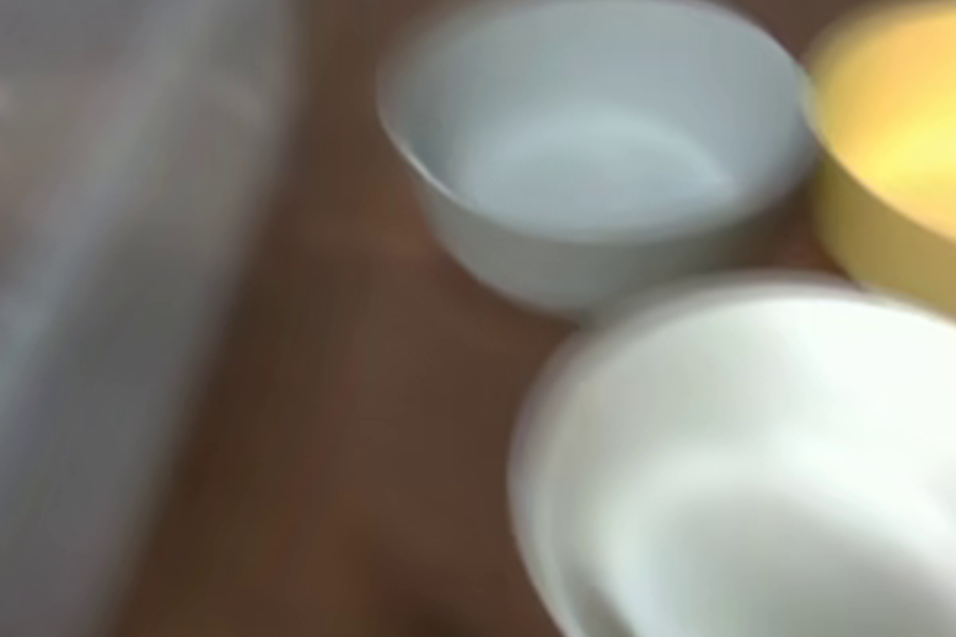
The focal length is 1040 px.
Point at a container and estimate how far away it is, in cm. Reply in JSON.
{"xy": [591, 100], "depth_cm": 35.7}
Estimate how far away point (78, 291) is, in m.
0.211
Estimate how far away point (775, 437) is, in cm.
25.2
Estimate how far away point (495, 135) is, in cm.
35.5
